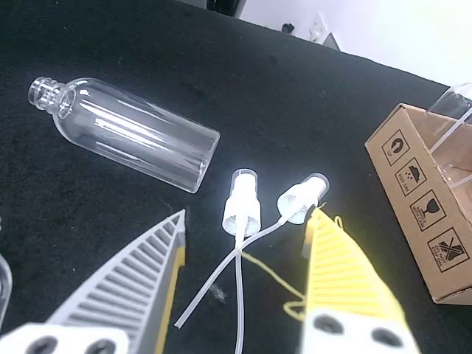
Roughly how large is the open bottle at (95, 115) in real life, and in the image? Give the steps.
Real size ≈ 12.2 cm
Edges: (29, 87), (209, 164)
Size in the image = √((209 - 29)² + (164 - 87)²) = 196 px
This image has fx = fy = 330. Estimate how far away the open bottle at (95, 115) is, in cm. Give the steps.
Distance from the camera = focal length × real size / size in the image = 330 × 12.2 / 196 = 20.5 cm
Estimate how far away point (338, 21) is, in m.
1.364
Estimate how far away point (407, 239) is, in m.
0.262
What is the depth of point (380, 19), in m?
1.127
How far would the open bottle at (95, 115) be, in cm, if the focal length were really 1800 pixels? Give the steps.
Distance from the camera = focal length × real size / size in the image = 1800 × 12.2 / 196 = 112.0 cm
